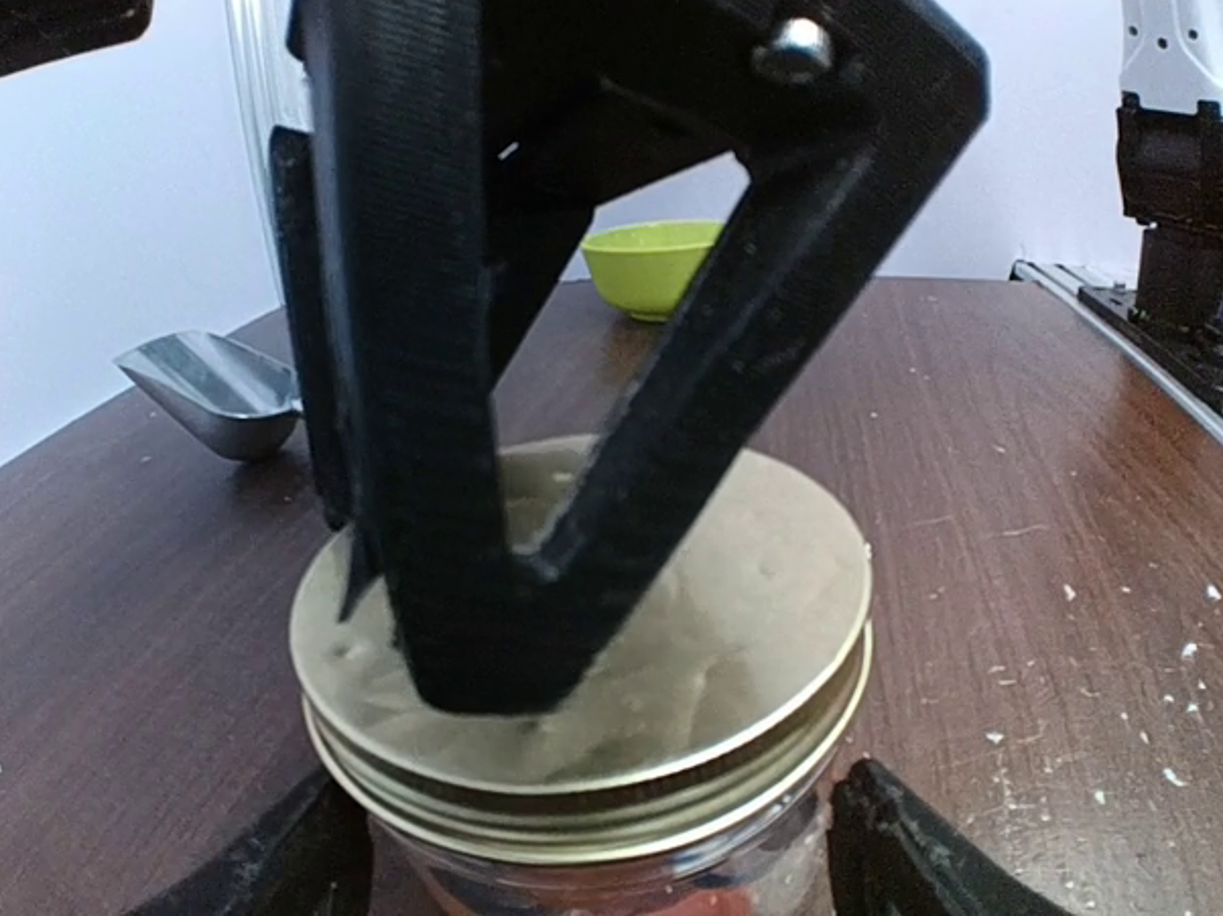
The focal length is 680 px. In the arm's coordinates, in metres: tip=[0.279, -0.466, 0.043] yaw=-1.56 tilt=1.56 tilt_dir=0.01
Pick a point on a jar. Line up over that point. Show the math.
Jar: at (659, 795)
Going straight down, the gripper lands at: (621, 902)
Offset right in the image ≈ 0.010 m
Offset up in the image ≈ -0.023 m (measured in the arm's xy plane; from this camera angle, the point appears above the landing spot)
Image right, in the arm's axes = (cos(yaw), sin(yaw)) = (cos(-1.56), sin(-1.56)) = (0.011, -1.000)
Image up, in the arm's axes = (-sin(yaw), cos(yaw)) = (1.000, 0.011)
Move = offset right × image right + offset up × image up = 0.010 × (0.011, -1.000) + (-0.023) × (1.000, 0.011) = (-0.023, -0.010) m
Goal = tip + move = (0.279, -0.466) + (-0.023, -0.010) = (0.256, -0.476) m
Distance to move = √((-0.023)² + (-0.010)²) = 0.025 m
Already lined up (within 0.02 m)? 0.025 ≥ 0.02, so no
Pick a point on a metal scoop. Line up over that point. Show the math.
Metal scoop: at (242, 393)
Going straight down, the gripper lands at: (621, 902)
Offset right in the image ≈ -0.179 m
Offset up in the image ≈ 0.233 m
Image right, in the arm's axes = (cos(yaw), sin(yaw)) = (cos(-1.56), sin(-1.56)) = (0.011, -1.000)
Image up, in the arm's axes = (-sin(yaw), cos(yaw)) = (1.000, 0.011)
Move = offset right × image right + offset up × image up = -0.179 × (0.011, -1.000) + 0.233 × (1.000, 0.011) = (0.231, 0.182) m
Goal = tip + move = (0.279, -0.466) + (0.231, 0.182) = (0.510, -0.284) m
Distance to move = √(0.231² + 0.182²) = 0.294 m
Already lined up (within 0.02 m)? 0.294 ≥ 0.02, so no
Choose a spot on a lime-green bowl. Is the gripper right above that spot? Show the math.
Lime-green bowl: at (645, 265)
Going straight down, the gripper lands at: (621, 902)
Offset right in the image ≈ 0.031 m
Offset up in the image ≈ 0.343 m
Image right, in the arm's axes = (cos(yaw), sin(yaw)) = (cos(-1.56), sin(-1.56)) = (0.011, -1.000)
Image up, in the arm's axes = (-sin(yaw), cos(yaw)) = (1.000, 0.011)
Move = offset right × image right + offset up × image up = 0.031 × (0.011, -1.000) + 0.343 × (1.000, 0.011) = (0.343, -0.027) m
Goal = tip + move = (0.279, -0.466) + (0.343, -0.027) = (0.622, -0.493) m
Distance to move = √(0.343² + (-0.027)²) = 0.344 m
Lined up (within 0.02 m)? 0.344 ≥ 0.02, so no
